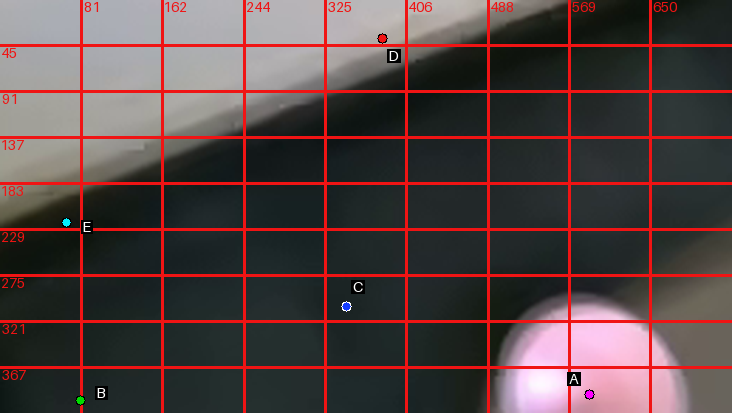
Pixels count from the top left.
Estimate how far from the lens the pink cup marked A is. 39.2 centimetres
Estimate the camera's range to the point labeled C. 44.7 centimetres
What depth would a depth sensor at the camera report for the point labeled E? 42.7 centimetres
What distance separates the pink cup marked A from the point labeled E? 24.4 centimetres
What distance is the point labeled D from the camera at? 44.6 centimetres
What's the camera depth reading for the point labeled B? 41.0 centimetres
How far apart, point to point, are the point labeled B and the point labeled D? 21.3 centimetres
